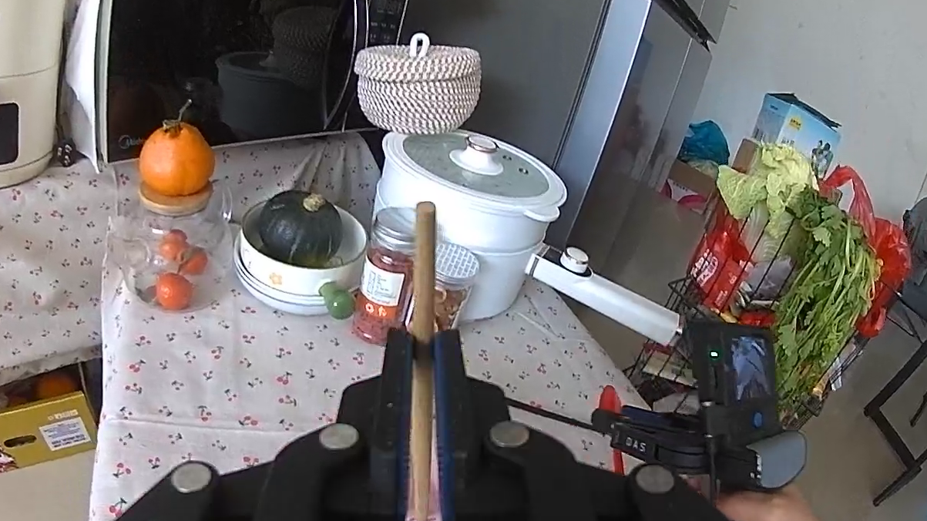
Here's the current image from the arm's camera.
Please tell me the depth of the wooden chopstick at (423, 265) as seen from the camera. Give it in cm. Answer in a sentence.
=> The wooden chopstick at (423, 265) sits 13.4cm from the camera.
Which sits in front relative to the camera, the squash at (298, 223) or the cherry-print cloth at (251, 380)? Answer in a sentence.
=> Weighing the squash at (298, 223) against the cherry-print cloth at (251, 380) for camera distance, the nearer is the cherry-print cloth.
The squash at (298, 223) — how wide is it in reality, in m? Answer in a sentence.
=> The width of the squash at (298, 223) is 0.099m.
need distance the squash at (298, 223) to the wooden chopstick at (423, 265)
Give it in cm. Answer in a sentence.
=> The squash at (298, 223) and the wooden chopstick at (423, 265) are 40.1cm apart.
